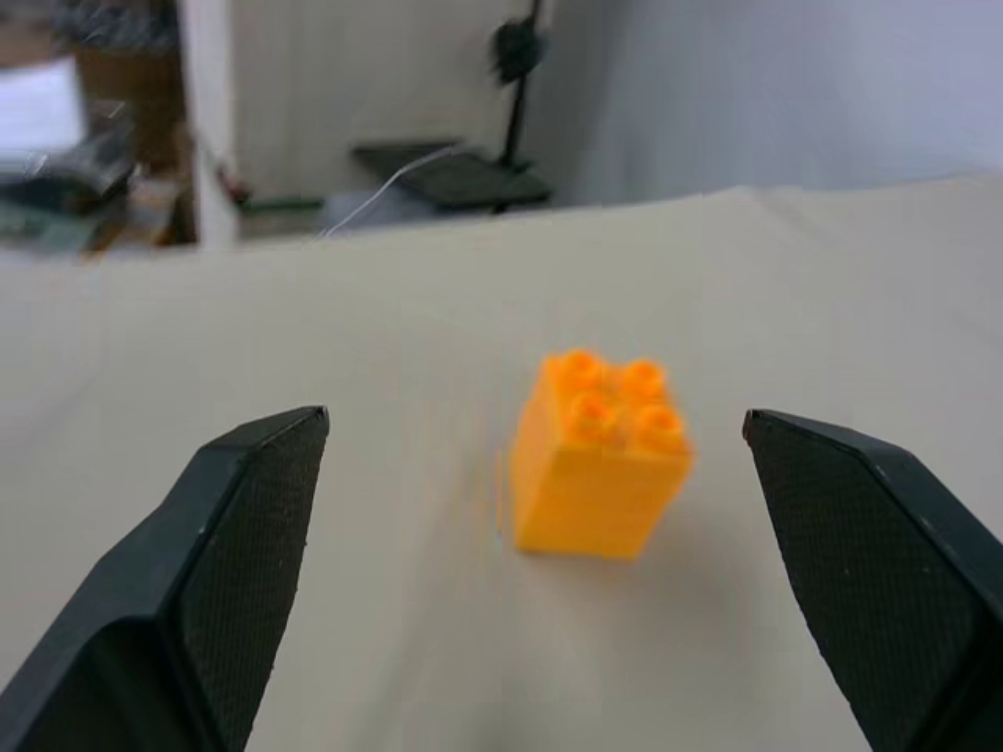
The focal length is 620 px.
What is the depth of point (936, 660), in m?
0.06
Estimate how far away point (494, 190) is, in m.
0.77
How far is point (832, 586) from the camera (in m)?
0.08
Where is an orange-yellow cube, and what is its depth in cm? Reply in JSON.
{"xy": [601, 450], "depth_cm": 14.6}
